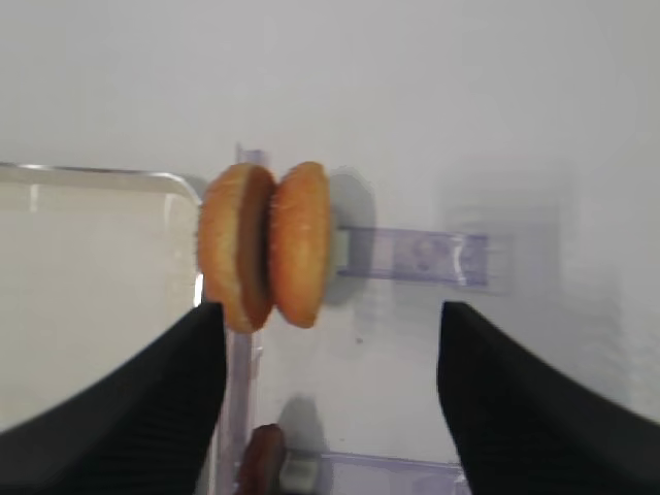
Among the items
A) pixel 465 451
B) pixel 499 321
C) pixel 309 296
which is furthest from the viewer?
pixel 499 321

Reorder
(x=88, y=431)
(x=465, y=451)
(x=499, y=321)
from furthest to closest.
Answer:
(x=499, y=321) → (x=465, y=451) → (x=88, y=431)

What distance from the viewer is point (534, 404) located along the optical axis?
2.94 inches

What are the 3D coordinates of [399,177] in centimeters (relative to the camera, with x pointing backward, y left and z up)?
(-33.5, -4.4, 3.6)

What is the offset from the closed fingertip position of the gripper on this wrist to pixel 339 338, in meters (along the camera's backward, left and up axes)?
(-0.210, -0.005, -0.046)

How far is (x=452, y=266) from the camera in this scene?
1.080 ft

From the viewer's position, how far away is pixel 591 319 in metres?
0.322

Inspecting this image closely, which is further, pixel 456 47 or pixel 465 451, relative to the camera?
pixel 456 47

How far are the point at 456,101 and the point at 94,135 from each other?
0.817ft

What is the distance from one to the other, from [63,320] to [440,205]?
10.55 inches

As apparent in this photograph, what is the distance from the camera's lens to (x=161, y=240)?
34.5cm

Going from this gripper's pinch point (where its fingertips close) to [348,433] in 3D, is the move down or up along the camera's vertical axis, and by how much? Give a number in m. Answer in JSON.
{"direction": "down", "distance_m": 0.107}

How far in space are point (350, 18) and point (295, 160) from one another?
0.103 meters

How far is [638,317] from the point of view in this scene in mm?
320

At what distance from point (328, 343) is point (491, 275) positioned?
0.115 metres

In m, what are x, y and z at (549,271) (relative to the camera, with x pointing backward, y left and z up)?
(-0.325, -0.139, -0.026)

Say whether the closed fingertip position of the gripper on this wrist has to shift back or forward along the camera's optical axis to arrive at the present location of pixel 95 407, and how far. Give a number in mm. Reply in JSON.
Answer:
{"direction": "back", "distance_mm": 49}

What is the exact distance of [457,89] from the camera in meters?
0.335

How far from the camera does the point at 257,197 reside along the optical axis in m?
0.258

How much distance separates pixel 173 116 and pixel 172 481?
0.988 feet

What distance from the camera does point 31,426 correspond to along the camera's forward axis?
0.068m

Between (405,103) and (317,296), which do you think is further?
(405,103)

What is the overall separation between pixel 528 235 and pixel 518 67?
4.35 inches

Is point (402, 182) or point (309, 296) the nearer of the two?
point (309, 296)

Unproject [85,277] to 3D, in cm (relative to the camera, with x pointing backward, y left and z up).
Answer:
(-34.9, 17.1, -3.2)

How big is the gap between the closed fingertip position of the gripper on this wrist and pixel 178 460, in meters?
0.045

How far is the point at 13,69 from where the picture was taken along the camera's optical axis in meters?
0.360
